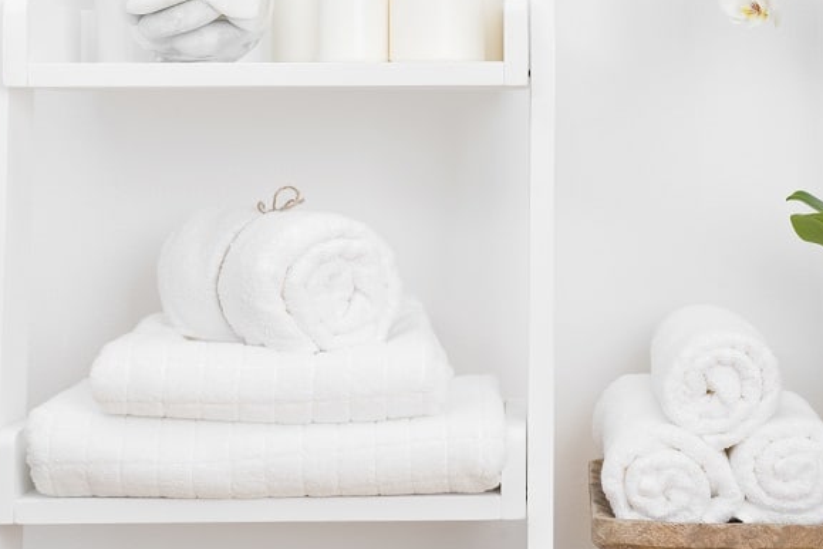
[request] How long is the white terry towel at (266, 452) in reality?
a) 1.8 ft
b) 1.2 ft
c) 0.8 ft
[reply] b) 1.2 ft
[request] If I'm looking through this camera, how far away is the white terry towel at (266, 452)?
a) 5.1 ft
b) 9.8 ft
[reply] a) 5.1 ft
